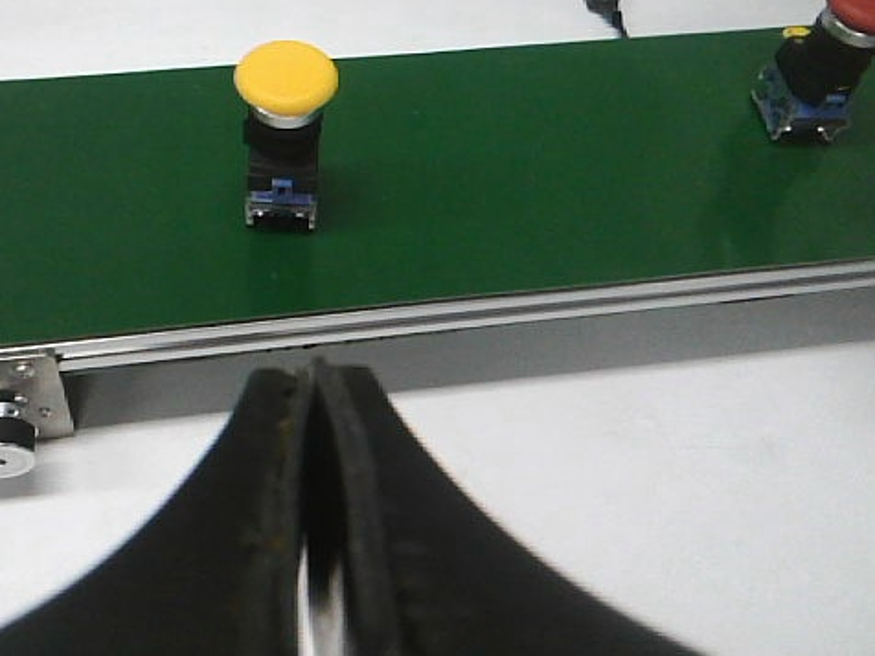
is a 0.05 m opening between the fingers too small for the yellow button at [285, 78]? True or false?
False
which way must the yellow button travel sideways to end up centred in the photo?
right
